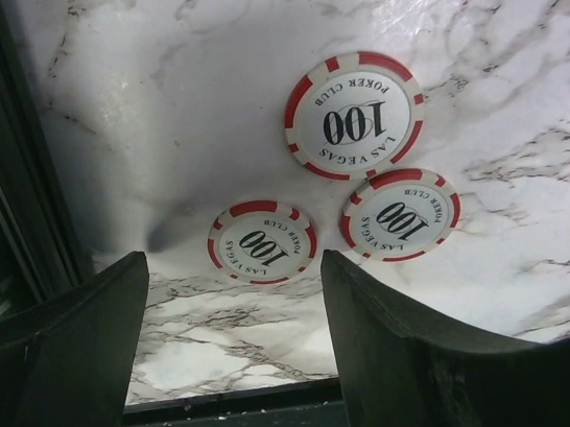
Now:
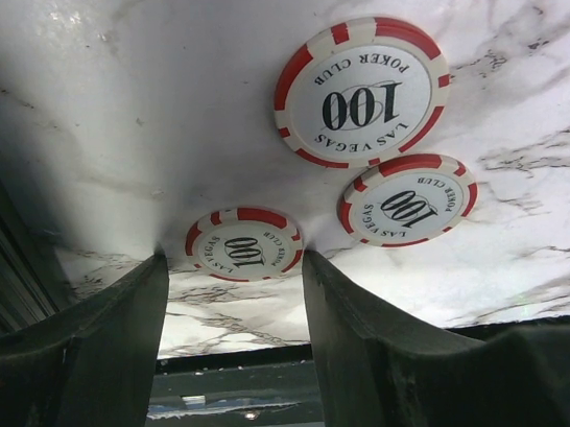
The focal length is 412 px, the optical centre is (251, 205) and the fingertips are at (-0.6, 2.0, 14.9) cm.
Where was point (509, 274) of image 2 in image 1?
[516, 291]
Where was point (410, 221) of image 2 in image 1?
[405, 234]
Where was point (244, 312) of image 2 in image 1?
[266, 339]
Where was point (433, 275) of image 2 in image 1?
[442, 293]
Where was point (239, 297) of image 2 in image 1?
[260, 320]
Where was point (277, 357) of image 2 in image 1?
[299, 398]
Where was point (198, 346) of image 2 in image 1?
[222, 381]
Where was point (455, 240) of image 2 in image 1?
[456, 254]
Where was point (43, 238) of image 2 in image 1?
[89, 257]
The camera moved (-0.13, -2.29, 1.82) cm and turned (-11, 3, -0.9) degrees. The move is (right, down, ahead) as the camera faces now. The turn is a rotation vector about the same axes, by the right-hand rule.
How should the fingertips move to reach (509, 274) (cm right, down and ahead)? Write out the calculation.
Match in image 1: (516, 291)
Lens distortion: small
With the camera's turn undone = (516, 291) rotated by (11, -3, 0.9) degrees = (481, 213)
Shift in y = 213 − 274 = -61 px
Pixels from centre = 213 − 205 = 8 px
Depth = (focal length × move down − pixels from centre × move ahead) ÷ shift = (412 × (-2.29) − 8 × 1.82) ÷ (-61) = (-943.48 − 14.56) ÷ (-61) = -958.04 ÷ (-61) = 15.7 cm
Right of the camera ≈ 10.0 cm
Down from the camera ≈ 2.6 cm
Offset = (right, down, depth) − fingertips = (10.0, 2.6, 15.7) − (-0.6, 2.0, 14.9) = (10.6, 0.6, 0.8) cm
Between the fingers? no
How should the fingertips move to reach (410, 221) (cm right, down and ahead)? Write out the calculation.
Match in image 1: (405, 234)
Lens distortion: small
With the camera's turn undone = (405, 234) rotated by (11, -3, 0.9) degrees = (382, 157)
Shift in y = 157 − 221 = -64 px
Pixels from centre = 157 − 205 = -48 px
Depth = (focal length × move down − pixels from centre × move ahead) ÷ shift = (412 × (-2.29) − (-48) × 1.82) ÷ (-64) = (-943.48 − (-87.36)) ÷ (-64) = -856.12 ÷ (-64) = 13.4 cm
Right of the camera = (x − centre x) × depth ÷ focal length = (410 − 251) × 13.4 ÷ 412 = 5.2 cm
Down from the camera = (y − centre y) × depth ÷ focal length = (221 − 205) × 13.4 ÷ 412 = 0.5 cm
Offset = (right, down, depth) − fingertips = (5.2, 0.5, 13.4) − (-0.6, 2.0, 14.9) = (5.8, -1.5, -1.5) cm
Between the fingers? no
